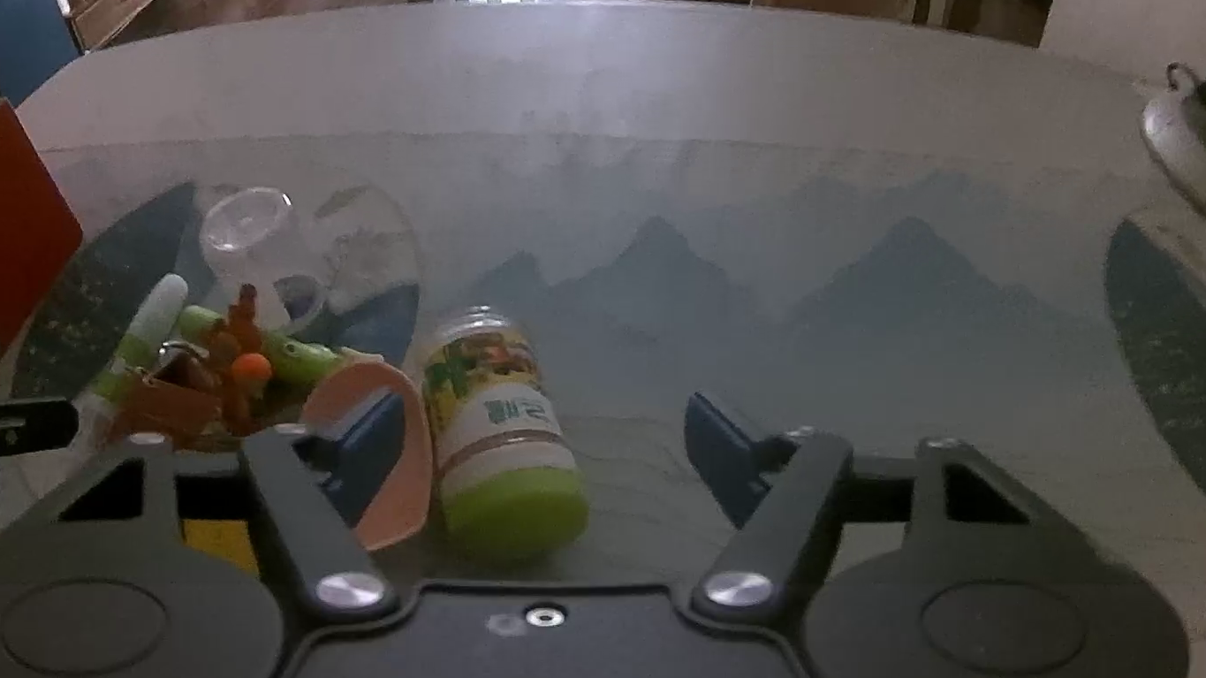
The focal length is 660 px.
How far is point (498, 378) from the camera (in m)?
0.21
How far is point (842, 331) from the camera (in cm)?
25.7
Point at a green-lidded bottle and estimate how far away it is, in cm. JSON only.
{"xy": [509, 479], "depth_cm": 17.9}
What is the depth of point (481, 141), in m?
0.37
